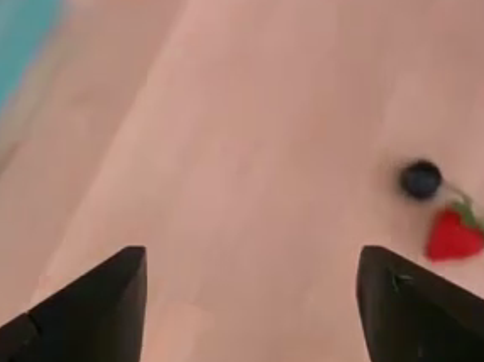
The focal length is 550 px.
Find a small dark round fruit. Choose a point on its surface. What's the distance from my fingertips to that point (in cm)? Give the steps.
Where the fingertips would meet: pixel (256, 277), depth ≈ 11.0 cm
Small dark round fruit: pixel (422, 175), depth ≈ 32.4 cm
Ahead = object depth − fingertip depth = 32.4 − 11.0 = 21.4 cm
Right of the fingertips ≈ 11.8 cm
Down from the fingertips ≈ -2.3 cm
Distance = √(ahead² + right² + down²) = √(21.4² + 11.8² + (-2.3)²) = 24.5 cm
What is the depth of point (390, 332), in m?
0.092
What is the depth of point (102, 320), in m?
0.073
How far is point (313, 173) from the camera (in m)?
0.333
